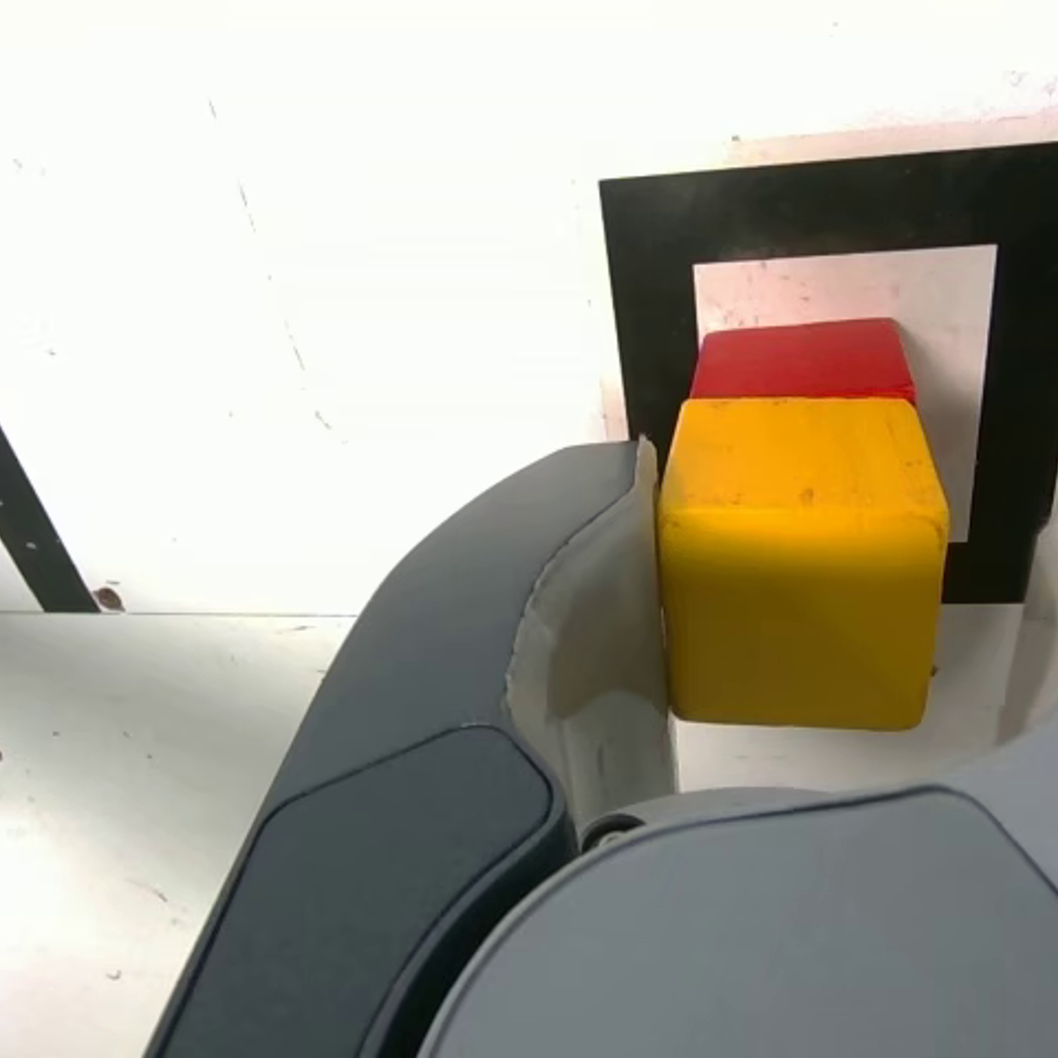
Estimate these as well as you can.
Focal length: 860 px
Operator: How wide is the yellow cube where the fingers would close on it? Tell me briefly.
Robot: Somewhere near 0.038 metres.
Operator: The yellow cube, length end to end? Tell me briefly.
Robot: About 0.053 metres.
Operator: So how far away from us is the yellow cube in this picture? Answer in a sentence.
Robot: It's roughly 0.116 metres from the lens.
